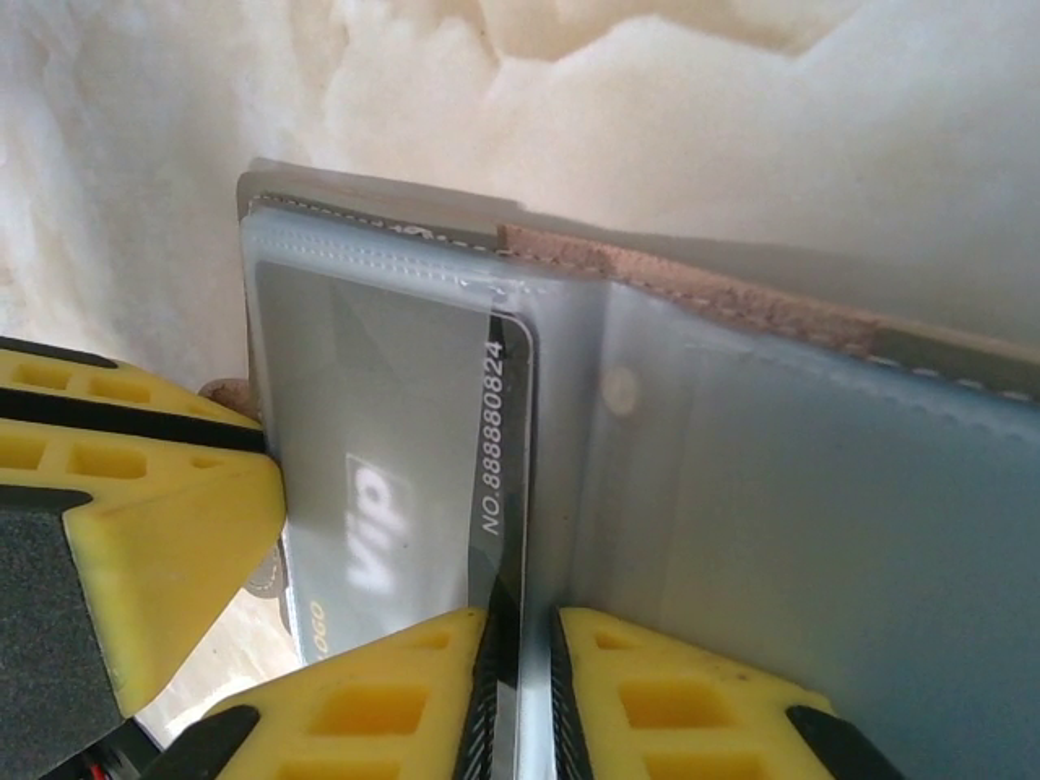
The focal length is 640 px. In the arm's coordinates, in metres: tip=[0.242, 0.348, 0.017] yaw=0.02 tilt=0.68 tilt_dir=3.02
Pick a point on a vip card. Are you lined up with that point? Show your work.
Vip card: pixel (501, 426)
Spot straight below the gripper: (524, 638)
Gap right in the image ≈ -0.001 m
Gap up in the image ≈ 0.035 m
Image right, in the arm's axes = (cos(yaw), sin(yaw)) = (cos(0.02), sin(0.02)) = (1.000, 0.020)
Image up, in the arm's axes = (-sin(yaw), cos(yaw)) = (-0.020, 1.000)
Move = gap right × image right + gap up × image up = -0.001 × (1.000, 0.020) + 0.035 × (-0.020, 1.000) = (-0.002, 0.035) m
Goal = tip + move = (0.242, 0.348) + (-0.002, 0.035) = (0.240, 0.383) m
Distance to move = √((-0.002)² + 0.035²) = 0.035 m
Lined up (within 0.02 m)? 0.035 ≥ 0.02, so no
